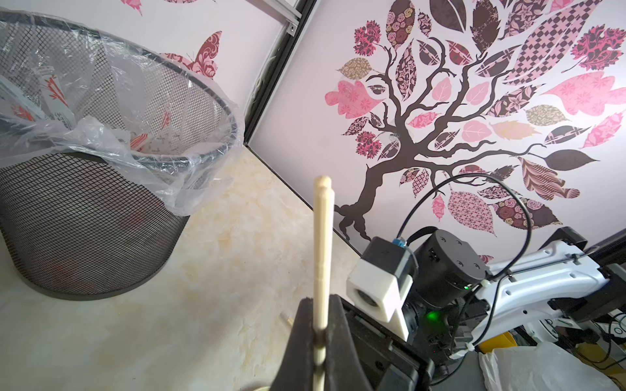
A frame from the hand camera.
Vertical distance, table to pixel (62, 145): 278 millimeters
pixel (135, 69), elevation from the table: 246 millimeters
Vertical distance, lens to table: 416 millimeters
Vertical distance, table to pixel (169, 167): 268 millimeters
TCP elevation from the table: 337 millimeters
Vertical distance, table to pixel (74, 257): 109 millimeters
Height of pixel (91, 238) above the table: 149 millimeters
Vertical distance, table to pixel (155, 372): 0 millimeters
